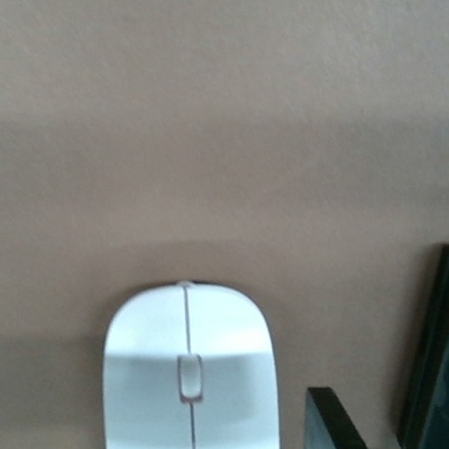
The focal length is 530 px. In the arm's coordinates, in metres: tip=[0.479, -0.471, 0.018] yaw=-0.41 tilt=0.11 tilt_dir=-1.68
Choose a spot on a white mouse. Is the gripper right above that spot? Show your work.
White mouse: pixel (192, 431)
Going straight down, the gripper lands at: (151, 412)
Offset right in the picture ≈ 0.013 m
Offset up in the picture ≈ -0.007 m
Picture right, in the arm's axes = (cos(yaw), sin(yaw)) = (cos(-0.41), sin(-0.41)) = (0.917, -0.399)
Picture up, in the arm's axes = (-sin(yaw), cos(yaw)) = (0.399, 0.917)
Move = offset right * picture right + offset up * picture up = 0.013 * (0.917, -0.399) + (-0.007) * (0.399, 0.917) = (0.009, -0.012) m
Goal = tip + move = (0.479, -0.471) + (0.009, -0.012) = (0.488, -0.483) m
Length of the move = sqrt(0.009^2 + (-0.012)^2) = 0.015 m
Lined up (within 0.02 m)? 0.015 < 0.02, so yes
